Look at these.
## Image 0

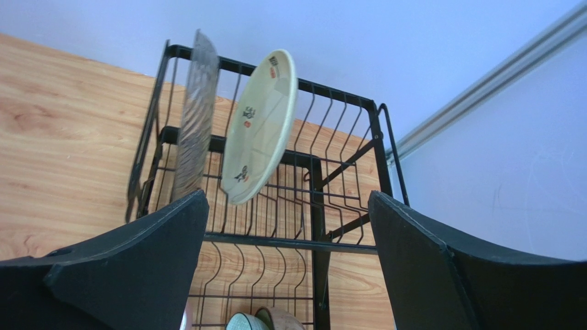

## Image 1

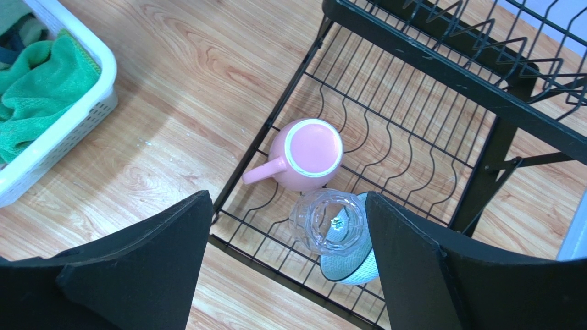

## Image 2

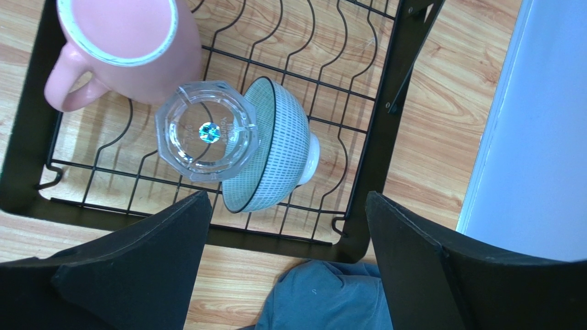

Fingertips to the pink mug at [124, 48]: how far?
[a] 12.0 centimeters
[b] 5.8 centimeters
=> [a]
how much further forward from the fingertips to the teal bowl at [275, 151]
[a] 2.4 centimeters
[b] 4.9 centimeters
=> [b]
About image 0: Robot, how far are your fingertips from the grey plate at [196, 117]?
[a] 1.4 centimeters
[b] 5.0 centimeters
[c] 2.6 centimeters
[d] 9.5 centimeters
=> [d]
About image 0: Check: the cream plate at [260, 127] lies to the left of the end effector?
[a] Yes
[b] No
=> [a]
